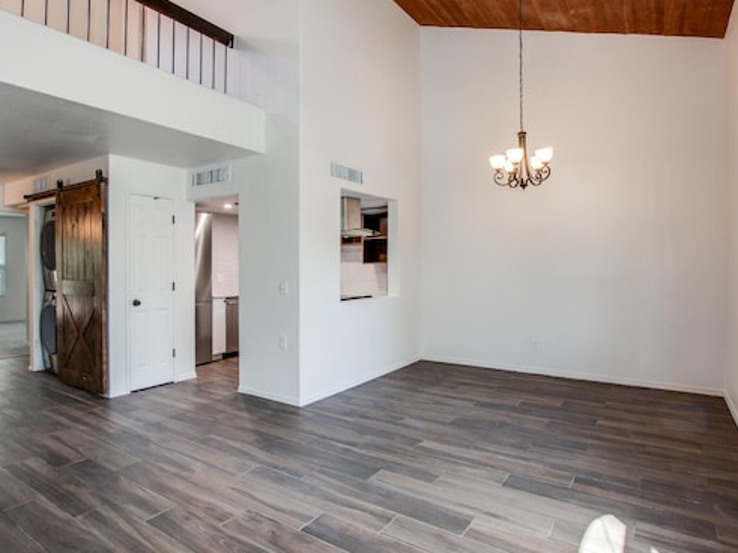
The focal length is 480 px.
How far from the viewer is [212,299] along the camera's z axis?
6411mm

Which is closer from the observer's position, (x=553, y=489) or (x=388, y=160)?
(x=553, y=489)

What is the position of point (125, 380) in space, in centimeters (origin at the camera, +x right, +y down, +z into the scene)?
(-256, 110, 487)

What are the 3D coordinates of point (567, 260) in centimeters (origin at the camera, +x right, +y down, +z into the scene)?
(235, -20, 598)

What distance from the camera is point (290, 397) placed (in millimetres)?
4667

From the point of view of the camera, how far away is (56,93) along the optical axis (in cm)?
299

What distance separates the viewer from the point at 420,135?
673 cm

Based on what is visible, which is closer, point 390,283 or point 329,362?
point 329,362

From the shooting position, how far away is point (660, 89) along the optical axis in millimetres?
5455

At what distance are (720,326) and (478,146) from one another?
3313 millimetres

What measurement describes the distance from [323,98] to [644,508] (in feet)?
13.8

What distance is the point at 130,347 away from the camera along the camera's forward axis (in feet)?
16.2

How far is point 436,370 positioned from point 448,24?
179 inches

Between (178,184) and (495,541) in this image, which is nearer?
(495,541)

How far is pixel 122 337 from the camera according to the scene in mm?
4829

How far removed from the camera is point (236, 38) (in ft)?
16.2

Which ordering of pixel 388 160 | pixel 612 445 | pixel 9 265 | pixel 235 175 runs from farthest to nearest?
1. pixel 9 265
2. pixel 388 160
3. pixel 235 175
4. pixel 612 445

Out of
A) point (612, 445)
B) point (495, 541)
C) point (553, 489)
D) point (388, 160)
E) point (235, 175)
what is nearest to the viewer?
point (495, 541)

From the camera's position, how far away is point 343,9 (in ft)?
16.8

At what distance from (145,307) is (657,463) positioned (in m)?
4.79

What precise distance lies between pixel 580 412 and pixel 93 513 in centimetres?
407

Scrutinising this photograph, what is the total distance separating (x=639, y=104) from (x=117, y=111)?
5.35 metres

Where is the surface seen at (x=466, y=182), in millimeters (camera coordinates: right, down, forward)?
(1286, -1265, 6531)
